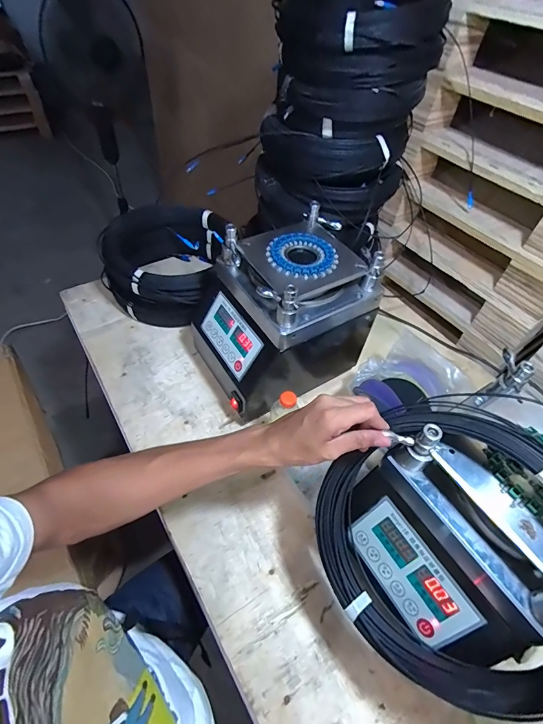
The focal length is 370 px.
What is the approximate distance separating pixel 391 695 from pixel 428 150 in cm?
107.5

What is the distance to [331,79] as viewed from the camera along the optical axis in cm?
66.2

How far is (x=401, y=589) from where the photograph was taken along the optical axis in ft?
1.442

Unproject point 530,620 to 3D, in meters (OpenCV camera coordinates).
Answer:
(0.239, 0.239, 0.338)

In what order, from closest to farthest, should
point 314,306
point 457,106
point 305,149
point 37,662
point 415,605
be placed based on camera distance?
1. point 37,662
2. point 415,605
3. point 314,306
4. point 305,149
5. point 457,106

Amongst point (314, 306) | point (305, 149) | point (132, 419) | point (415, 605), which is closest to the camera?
point (415, 605)

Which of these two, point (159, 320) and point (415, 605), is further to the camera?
point (159, 320)

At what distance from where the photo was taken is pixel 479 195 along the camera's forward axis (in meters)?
0.958

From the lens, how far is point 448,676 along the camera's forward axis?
1.227ft

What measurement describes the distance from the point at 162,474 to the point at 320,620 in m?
0.331

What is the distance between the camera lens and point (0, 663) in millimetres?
208

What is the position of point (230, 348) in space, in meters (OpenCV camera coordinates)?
(-0.074, -0.025, 0.660)

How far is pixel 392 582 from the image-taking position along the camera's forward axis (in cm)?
44.8

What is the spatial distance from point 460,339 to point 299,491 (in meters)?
0.671

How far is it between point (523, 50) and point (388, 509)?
1006 millimetres

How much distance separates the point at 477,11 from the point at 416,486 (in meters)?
0.895

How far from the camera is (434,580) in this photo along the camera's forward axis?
0.420 m

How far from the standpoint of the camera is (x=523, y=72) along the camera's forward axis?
0.824 metres

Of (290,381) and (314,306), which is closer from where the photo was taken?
(314,306)

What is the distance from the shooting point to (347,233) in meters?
0.902

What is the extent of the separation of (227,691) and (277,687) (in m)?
0.196

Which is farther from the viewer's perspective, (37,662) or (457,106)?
(457,106)

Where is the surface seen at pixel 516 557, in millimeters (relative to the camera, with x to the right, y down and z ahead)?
(249, 198, 371)
